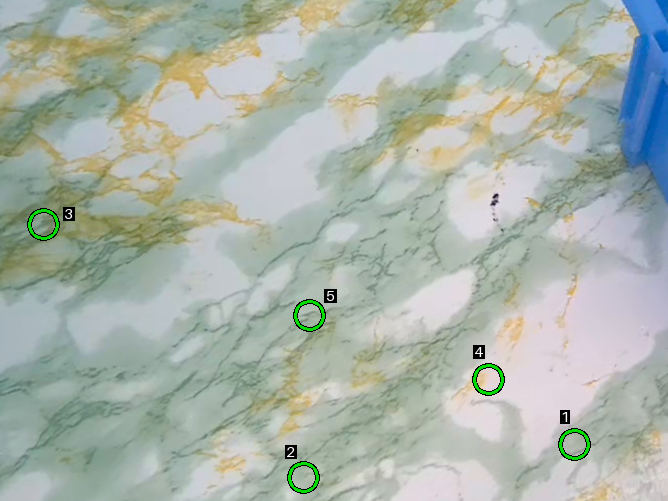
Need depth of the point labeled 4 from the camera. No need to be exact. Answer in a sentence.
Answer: The picture puts the point labeled 4 at a depth of 362 mm.
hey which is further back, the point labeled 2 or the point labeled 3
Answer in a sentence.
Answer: Measured from the camera, the farther of the point labeled 2 and the point labeled 3 is the point labeled 3.
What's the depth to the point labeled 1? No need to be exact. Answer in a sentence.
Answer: The distance between the lens and the point labeled 1 is 339 mm.
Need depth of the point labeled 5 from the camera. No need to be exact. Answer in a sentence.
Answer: The range from the camera to the point labeled 5 is 396 mm.
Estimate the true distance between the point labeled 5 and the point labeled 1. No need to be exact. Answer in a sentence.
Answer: The distance of the point labeled 5 from the point labeled 1 is about 154 mm.
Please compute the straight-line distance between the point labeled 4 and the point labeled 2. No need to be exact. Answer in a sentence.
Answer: The actual distance between the point labeled 4 and the point labeled 2 is close to 99 mm.
